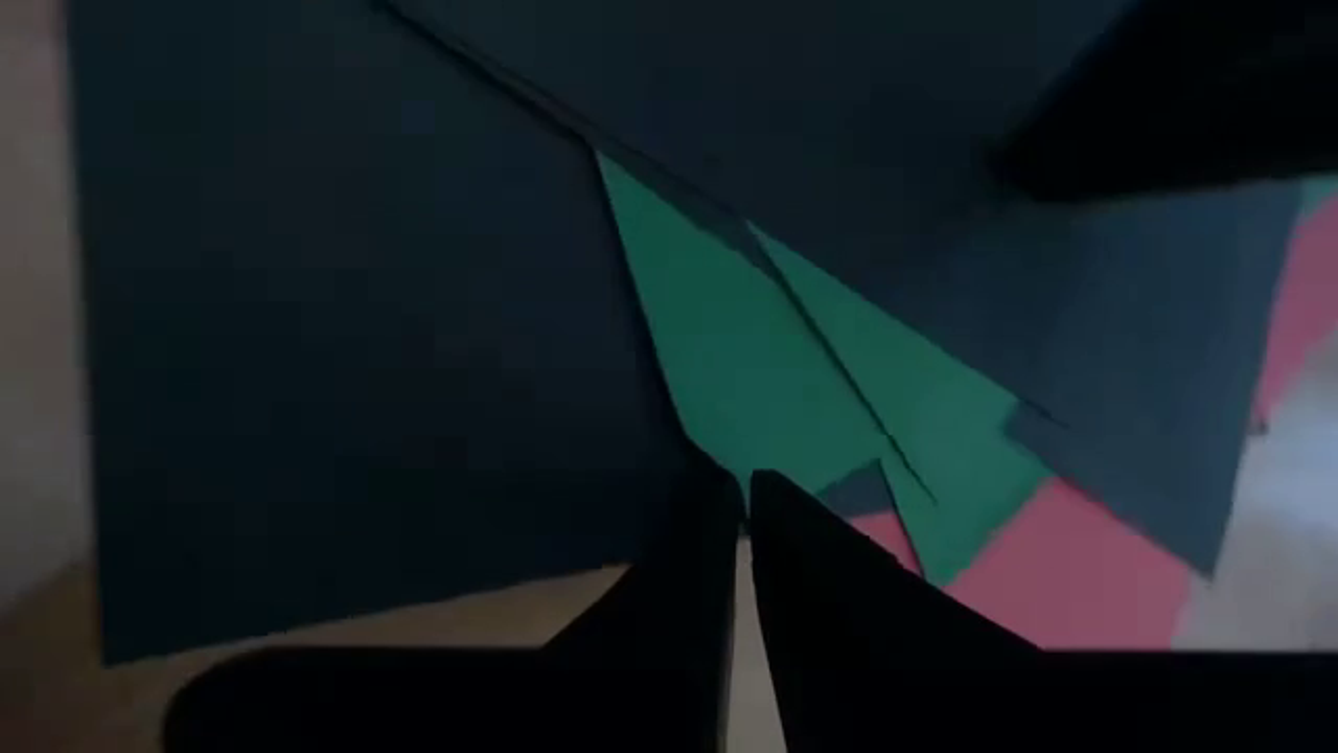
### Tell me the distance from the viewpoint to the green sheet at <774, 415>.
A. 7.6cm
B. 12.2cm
B

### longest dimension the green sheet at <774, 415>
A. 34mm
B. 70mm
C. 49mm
B

